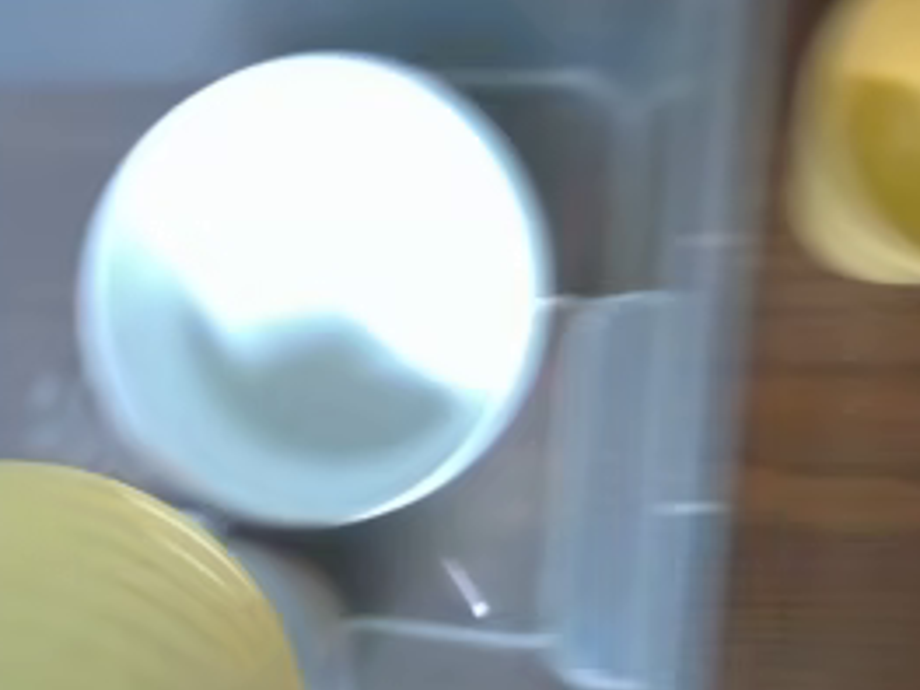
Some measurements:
Determine whether the white bowl is narrower than 28 cm. Yes or no?
Answer: yes
In this picture, how far from the camera is the white bowl?
Answer: about 33.9 cm
